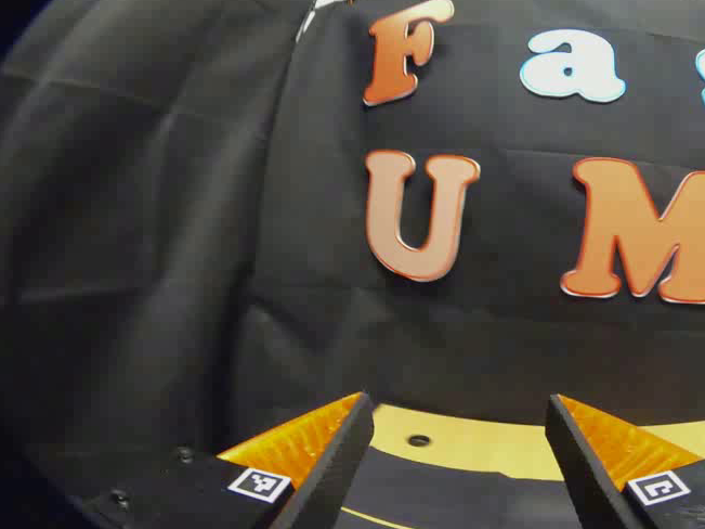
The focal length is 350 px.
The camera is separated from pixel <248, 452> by 95 millimetres.
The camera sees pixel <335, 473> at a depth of 93 millimetres.
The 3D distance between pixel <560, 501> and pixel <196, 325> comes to 920 millimetres.
